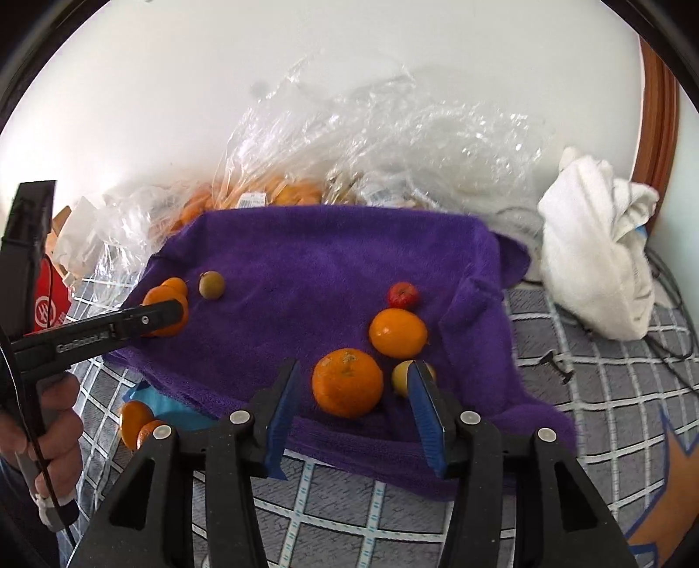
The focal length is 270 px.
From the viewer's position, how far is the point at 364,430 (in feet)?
0.47

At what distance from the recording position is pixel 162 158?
0.38 m

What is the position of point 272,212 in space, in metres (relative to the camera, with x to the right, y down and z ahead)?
(-0.090, -0.093, 0.277)

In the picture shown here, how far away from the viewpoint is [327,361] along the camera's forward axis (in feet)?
0.49

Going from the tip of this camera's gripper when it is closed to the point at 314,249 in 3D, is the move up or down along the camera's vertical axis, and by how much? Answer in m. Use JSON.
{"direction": "up", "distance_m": 0.084}

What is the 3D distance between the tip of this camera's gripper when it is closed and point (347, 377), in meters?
0.01

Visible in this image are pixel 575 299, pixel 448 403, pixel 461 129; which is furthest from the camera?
pixel 461 129

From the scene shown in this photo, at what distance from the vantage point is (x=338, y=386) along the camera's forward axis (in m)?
0.14

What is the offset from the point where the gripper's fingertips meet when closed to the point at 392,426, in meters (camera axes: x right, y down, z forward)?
(0.021, 0.039, 0.014)

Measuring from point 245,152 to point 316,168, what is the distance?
11.3 cm

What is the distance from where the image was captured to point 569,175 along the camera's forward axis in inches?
7.15

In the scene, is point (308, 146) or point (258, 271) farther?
point (308, 146)

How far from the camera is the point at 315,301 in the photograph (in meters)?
0.22

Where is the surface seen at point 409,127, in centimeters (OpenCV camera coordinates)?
(6.5, -19.9, 26.6)

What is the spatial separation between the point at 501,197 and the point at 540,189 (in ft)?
0.20

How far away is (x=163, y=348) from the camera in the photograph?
19.9 centimetres

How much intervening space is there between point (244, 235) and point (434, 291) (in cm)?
21.7

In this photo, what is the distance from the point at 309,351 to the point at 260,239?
6.33 inches

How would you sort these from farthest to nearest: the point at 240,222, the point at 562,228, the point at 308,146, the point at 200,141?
the point at 200,141
the point at 308,146
the point at 240,222
the point at 562,228

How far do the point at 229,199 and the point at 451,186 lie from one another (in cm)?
29.6

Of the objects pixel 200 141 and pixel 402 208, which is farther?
pixel 200 141

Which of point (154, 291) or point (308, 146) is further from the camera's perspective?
point (308, 146)

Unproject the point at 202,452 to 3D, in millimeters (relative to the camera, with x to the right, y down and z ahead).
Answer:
(-45, 46, 60)

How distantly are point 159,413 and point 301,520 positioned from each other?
142mm

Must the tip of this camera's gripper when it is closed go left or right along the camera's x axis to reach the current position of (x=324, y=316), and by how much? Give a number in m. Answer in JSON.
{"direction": "left", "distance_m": 0.024}

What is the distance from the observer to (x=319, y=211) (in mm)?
263

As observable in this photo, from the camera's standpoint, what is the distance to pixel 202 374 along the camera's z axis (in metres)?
0.18
